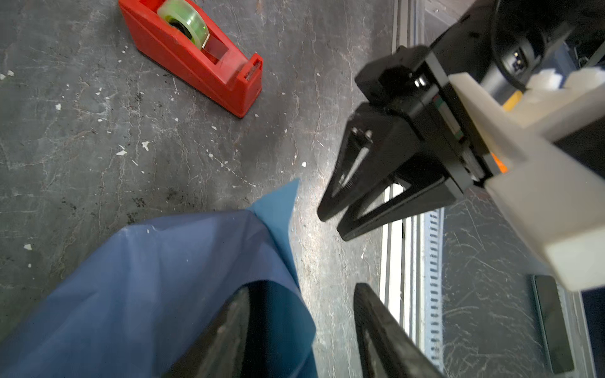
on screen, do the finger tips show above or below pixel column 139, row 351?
The finger tips appear above pixel column 139, row 351 in the frame.
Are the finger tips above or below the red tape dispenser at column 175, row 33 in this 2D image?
In the 2D image, the finger tips are below the red tape dispenser at column 175, row 33.
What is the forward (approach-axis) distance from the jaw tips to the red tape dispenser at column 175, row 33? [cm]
About 20.7 cm.
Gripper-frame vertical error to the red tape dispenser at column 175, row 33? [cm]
Shift 11.7 cm up.
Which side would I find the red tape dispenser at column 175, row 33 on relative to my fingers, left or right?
Left, no doubt.
